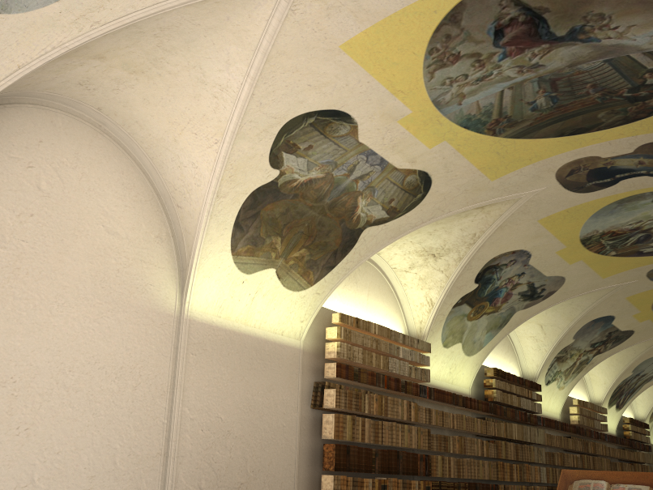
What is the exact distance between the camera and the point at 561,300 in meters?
20.5

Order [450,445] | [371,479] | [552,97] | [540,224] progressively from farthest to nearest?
[450,445] → [540,224] → [371,479] → [552,97]

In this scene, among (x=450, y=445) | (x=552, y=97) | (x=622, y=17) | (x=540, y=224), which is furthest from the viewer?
(x=450, y=445)

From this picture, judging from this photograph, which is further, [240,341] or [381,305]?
[381,305]

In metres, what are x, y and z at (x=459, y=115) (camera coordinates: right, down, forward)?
(2.11, -2.06, 11.56)

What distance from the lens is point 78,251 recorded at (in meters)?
9.80

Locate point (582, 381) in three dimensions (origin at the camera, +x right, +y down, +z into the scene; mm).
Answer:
(10270, 5481, 29387)

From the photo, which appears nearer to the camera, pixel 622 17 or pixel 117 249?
pixel 622 17

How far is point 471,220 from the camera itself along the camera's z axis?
50.2 ft

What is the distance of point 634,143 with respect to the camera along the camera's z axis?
12.8m

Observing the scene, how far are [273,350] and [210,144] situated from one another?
4261 mm

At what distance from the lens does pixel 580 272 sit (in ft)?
62.6

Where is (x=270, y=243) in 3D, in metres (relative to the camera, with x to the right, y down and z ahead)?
(-0.96, -0.03, 12.19)

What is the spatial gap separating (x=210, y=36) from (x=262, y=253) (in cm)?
419

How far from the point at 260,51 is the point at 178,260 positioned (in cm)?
378

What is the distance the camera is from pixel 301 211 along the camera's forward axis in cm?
1221

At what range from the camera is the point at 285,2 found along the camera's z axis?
28.5 feet

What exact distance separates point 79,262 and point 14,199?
1237mm

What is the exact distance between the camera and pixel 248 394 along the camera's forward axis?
12.2 metres

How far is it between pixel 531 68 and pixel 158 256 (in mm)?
6218

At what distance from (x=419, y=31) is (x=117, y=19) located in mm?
3898

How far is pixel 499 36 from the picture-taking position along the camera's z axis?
980 centimetres

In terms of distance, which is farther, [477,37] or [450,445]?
[450,445]
